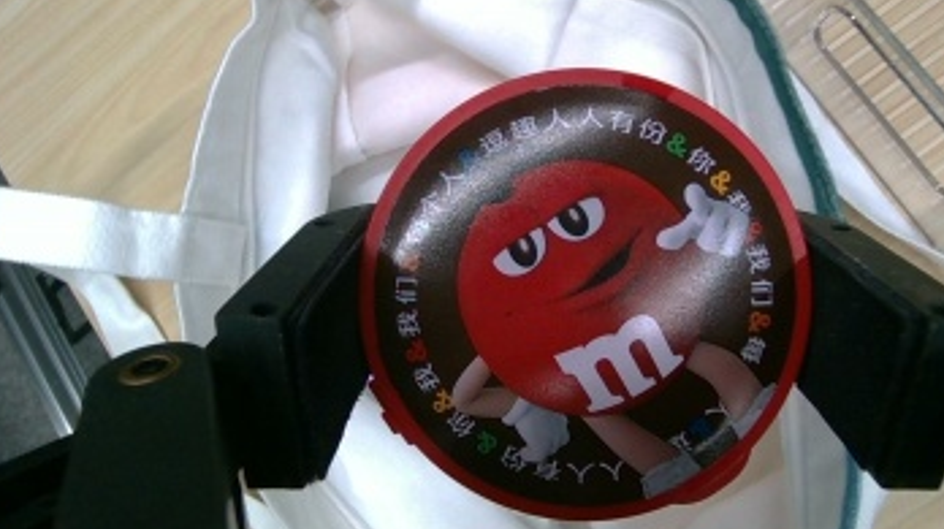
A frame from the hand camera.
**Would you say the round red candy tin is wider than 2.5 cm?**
yes

